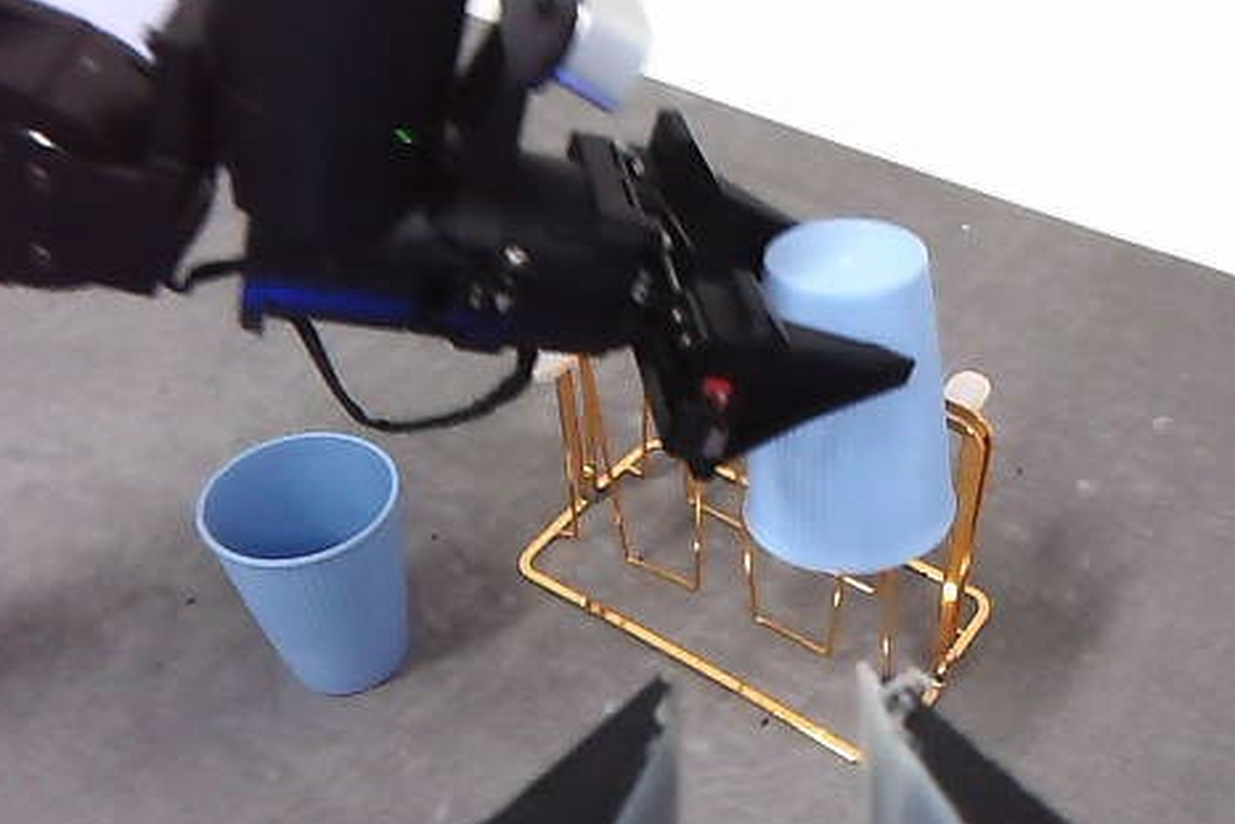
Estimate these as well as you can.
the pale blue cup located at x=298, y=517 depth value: 0.560 m
